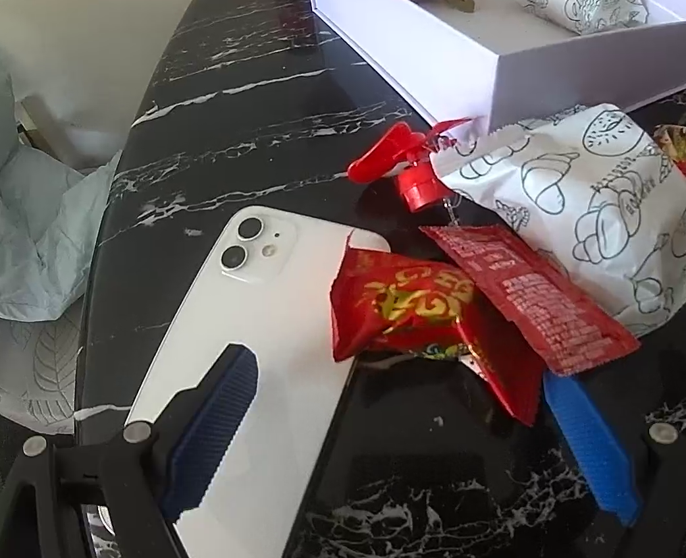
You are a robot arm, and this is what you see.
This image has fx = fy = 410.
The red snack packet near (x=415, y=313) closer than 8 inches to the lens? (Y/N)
Y.

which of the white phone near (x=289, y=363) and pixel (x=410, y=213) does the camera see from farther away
pixel (x=410, y=213)

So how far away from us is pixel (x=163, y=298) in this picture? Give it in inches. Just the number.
6.3

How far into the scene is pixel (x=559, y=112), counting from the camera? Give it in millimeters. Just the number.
152

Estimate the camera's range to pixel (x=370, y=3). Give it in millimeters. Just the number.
182

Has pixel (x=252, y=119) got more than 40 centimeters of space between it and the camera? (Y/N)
N.

